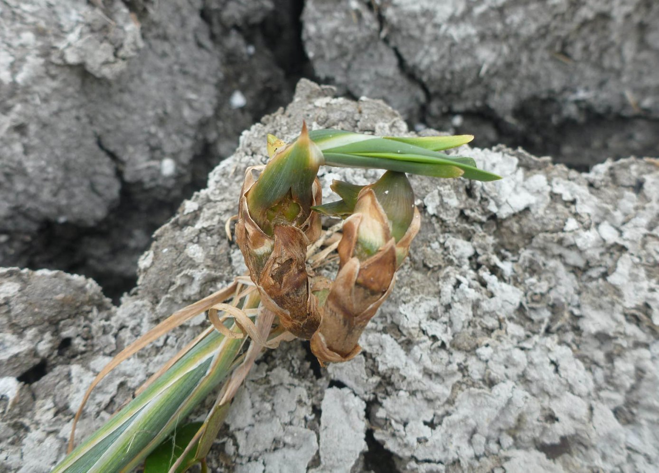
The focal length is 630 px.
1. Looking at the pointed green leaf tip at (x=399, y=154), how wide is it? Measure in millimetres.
about 8 millimetres
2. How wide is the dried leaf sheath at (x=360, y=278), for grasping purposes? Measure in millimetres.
about 14 millimetres
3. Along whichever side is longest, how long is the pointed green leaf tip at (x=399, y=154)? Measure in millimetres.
about 48 millimetres
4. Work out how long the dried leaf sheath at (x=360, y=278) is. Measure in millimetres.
about 39 millimetres
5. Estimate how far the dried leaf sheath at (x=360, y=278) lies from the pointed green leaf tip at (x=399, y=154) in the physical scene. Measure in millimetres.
about 32 millimetres
